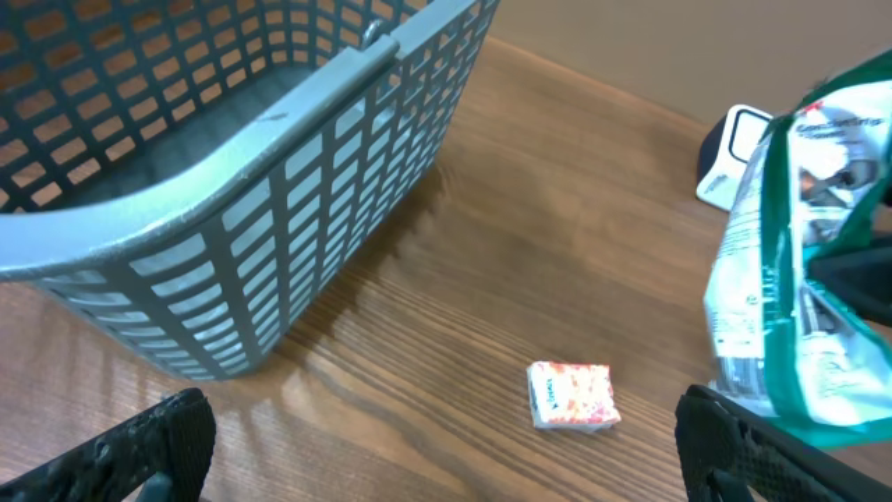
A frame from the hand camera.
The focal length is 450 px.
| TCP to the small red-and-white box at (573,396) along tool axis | 22.4 cm. |
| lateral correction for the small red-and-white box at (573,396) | Right. |
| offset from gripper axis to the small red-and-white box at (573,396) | Right by 11.0 cm, down by 21.1 cm. |
